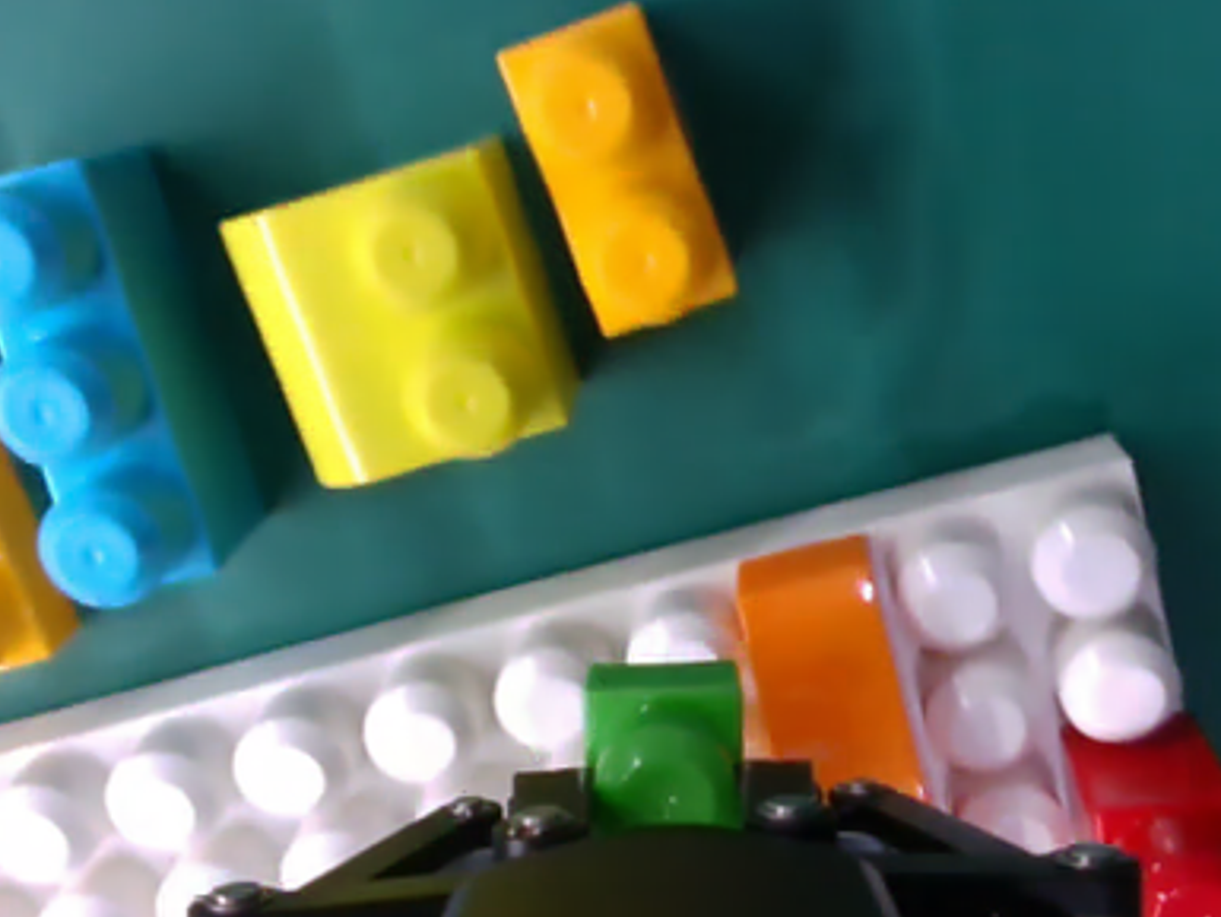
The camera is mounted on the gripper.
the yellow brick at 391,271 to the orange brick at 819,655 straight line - 5.0 inches
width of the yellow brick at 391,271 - 2.4 inches
